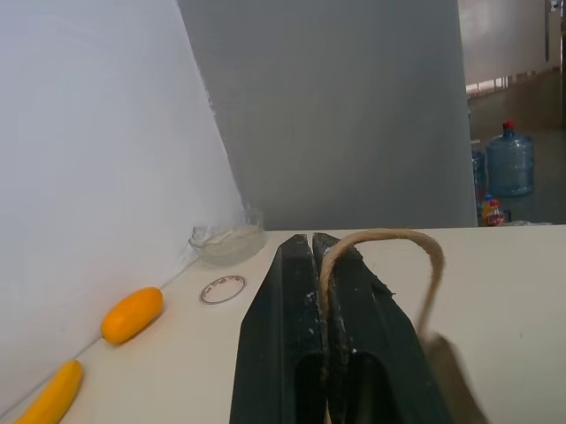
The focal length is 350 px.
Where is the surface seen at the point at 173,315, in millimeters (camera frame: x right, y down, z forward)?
(-189, 173, 610)

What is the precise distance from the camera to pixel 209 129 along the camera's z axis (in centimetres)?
90.2

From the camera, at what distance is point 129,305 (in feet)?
1.932

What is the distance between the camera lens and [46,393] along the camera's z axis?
45.3 centimetres

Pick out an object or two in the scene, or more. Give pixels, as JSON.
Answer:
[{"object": "tan cord handle", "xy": [379, 238]}]

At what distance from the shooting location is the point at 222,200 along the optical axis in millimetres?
927

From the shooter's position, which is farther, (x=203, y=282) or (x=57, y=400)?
(x=203, y=282)

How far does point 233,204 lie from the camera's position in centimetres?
96.9

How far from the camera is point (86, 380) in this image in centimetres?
50.9

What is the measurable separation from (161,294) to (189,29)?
0.615m

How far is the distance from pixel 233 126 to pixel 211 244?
1.030 ft

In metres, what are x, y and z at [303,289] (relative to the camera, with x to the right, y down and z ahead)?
(0.004, 0.014, 0.068)

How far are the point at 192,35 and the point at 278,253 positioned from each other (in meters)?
0.892

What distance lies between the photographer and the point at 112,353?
0.553 metres

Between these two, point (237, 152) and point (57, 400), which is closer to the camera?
point (57, 400)

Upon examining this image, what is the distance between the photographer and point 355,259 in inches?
3.01

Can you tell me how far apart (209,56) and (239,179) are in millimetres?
312
